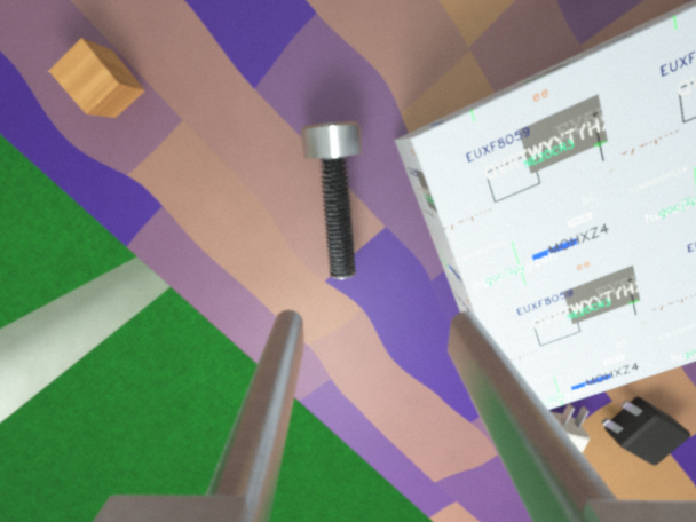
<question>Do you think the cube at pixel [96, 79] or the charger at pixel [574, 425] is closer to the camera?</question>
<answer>cube</answer>
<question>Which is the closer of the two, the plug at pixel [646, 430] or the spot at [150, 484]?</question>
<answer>plug at pixel [646, 430]</answer>
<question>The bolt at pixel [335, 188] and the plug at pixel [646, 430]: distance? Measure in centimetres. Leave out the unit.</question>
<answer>32.1</answer>
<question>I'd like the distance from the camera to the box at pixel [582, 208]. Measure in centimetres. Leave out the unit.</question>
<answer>19.3</answer>
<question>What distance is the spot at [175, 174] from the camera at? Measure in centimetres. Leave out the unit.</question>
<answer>25.0</answer>
